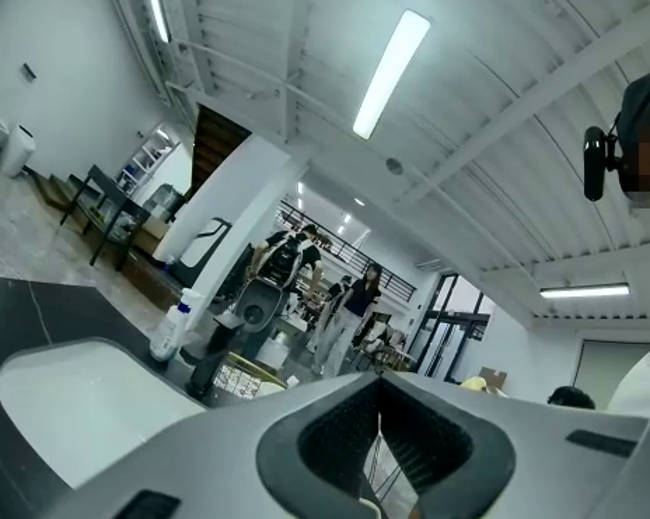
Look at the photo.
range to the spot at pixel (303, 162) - 273 cm
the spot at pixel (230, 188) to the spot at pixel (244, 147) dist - 63 cm
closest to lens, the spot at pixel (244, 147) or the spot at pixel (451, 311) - the spot at pixel (244, 147)
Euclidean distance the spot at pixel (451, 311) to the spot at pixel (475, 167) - 462 cm
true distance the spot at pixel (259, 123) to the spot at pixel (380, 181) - 191 cm
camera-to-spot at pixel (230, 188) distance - 292 cm
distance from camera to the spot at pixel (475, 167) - 157 cm
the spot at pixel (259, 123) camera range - 278 cm
